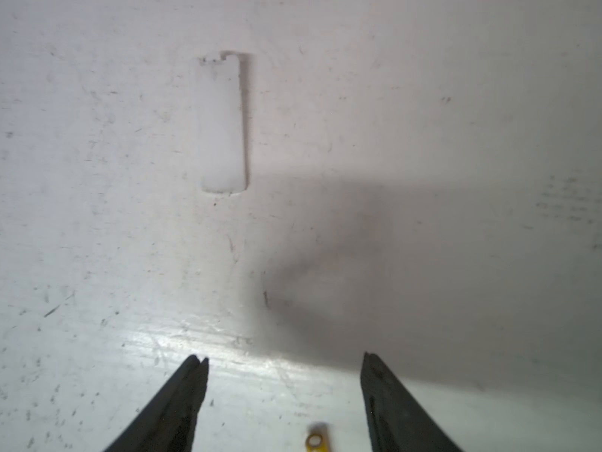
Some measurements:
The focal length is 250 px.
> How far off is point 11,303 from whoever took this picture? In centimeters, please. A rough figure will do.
13
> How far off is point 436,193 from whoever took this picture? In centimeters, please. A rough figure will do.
12
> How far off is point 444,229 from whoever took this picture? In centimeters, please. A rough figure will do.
12
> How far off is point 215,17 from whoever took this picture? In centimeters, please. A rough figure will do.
12
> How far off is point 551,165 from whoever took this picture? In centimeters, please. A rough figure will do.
12
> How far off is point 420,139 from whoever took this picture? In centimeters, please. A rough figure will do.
12
